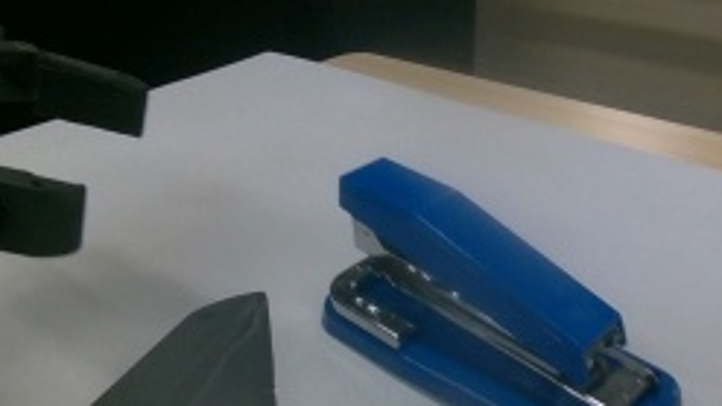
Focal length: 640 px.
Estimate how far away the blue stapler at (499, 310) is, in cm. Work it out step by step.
True span ≈ 5.8 cm
Edges: (443, 401), (536, 253)
Span in the image = sqrt((536 - 443)^2 + (401 - 253)^2) = 175 px
Distance from the camera = focal length * true span / span in the image = 640 * 5.8 / 175 = 21.2 cm
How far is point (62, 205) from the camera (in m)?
0.169
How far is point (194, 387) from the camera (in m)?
0.072
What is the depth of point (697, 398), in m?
0.210
